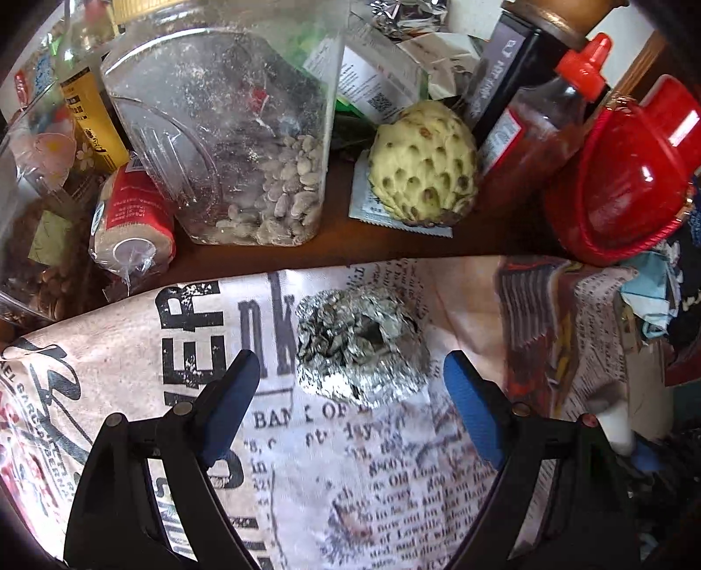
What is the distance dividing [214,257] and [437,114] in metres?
0.16

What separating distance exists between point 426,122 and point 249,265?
136 mm

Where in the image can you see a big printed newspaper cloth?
(350, 482)

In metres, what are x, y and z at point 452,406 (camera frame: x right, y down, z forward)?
(0.059, 0.072, 0.138)

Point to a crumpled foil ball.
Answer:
(359, 346)

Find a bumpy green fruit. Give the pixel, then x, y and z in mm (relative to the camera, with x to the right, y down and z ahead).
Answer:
(423, 169), at (37, -59, 127)

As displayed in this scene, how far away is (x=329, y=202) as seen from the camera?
0.17 meters

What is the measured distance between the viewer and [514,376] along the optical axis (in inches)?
5.92

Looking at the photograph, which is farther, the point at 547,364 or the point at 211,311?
the point at 547,364

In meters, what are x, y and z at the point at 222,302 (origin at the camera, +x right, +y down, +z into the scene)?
(-0.070, 0.011, 0.136)

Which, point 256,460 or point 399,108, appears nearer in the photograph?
point 256,460

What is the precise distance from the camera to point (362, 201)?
0.574ft

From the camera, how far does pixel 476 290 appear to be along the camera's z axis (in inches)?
6.43

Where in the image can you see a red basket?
(622, 175)

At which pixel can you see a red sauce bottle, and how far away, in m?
(539, 127), 0.112 m

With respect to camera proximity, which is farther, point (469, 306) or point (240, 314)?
point (469, 306)

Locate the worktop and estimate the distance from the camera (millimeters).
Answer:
(438,245), 174 millimeters

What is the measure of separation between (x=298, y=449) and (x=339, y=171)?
0.591 feet

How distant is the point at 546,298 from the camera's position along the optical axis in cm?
16.5

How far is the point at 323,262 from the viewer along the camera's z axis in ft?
0.52

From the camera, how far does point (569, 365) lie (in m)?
0.16

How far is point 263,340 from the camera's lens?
0.14 metres

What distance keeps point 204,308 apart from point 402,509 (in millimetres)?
162
